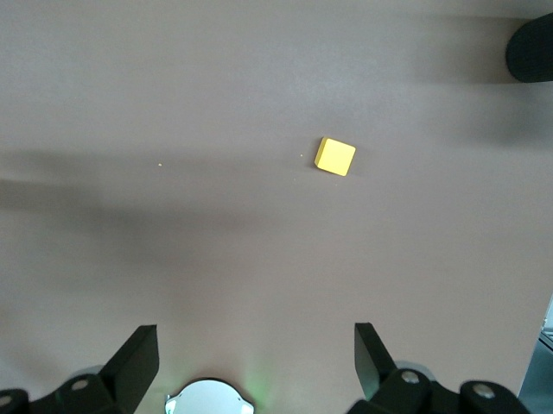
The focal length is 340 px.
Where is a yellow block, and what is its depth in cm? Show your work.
Location: (334, 155)
Opposite edges: (318, 150), (350, 162)
Size in the image = √((350 - 318)² + (162 - 150)²) = 34 px
Actual size ≈ 5.6 cm
Distance = focal length · actual size / size in the image = 340 · 5.6 / 34 = 56.0 cm
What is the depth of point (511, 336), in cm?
69.2
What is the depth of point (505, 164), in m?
0.592
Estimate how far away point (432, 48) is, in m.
0.539
